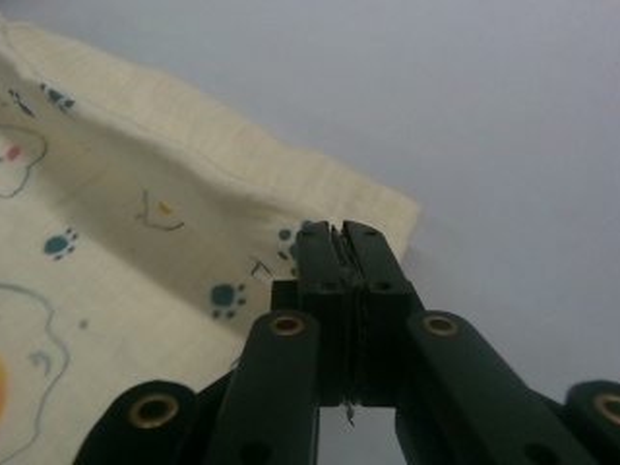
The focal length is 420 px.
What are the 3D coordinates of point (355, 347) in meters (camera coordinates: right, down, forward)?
(0.009, 0.023, 0.083)

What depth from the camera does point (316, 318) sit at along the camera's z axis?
0.081 m

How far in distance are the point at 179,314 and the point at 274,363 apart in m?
0.114

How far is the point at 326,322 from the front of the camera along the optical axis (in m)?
0.081

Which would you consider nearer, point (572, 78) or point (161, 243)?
point (161, 243)

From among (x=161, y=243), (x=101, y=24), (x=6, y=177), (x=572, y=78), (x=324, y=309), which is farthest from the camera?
(x=101, y=24)

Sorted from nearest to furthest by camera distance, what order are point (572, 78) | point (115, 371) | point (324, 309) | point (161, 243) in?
point (324, 309) < point (115, 371) < point (161, 243) < point (572, 78)

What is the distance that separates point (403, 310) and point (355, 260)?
0.061 ft

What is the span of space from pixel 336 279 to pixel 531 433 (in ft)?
0.141

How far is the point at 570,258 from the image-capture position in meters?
0.175

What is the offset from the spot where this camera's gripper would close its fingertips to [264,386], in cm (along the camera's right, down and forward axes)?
(-1.2, 1.5, -5.4)

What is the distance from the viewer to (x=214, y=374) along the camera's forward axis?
0.147m

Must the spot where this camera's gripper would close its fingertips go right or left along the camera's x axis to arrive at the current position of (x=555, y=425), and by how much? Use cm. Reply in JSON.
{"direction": "right", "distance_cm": 2.4}

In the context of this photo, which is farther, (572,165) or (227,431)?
(572,165)

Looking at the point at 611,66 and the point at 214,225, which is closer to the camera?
the point at 214,225

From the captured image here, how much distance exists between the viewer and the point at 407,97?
0.236 metres

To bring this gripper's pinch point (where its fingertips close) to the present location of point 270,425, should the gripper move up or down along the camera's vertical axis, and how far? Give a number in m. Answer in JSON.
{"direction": "down", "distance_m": 0.017}

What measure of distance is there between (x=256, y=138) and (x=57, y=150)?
10.9cm

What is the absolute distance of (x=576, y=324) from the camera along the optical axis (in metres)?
0.160

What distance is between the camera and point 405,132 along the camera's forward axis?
0.721 feet

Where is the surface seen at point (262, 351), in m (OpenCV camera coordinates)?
(-0.008, 0.019, 0.066)

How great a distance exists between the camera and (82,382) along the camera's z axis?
15.3 centimetres

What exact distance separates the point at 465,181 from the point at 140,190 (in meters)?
0.155

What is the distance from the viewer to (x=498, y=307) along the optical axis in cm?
16.4

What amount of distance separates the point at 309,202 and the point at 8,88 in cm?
15.7

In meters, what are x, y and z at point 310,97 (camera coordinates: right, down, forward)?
(0.000, -0.076, 0.239)

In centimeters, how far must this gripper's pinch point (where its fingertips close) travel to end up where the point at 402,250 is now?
7.0
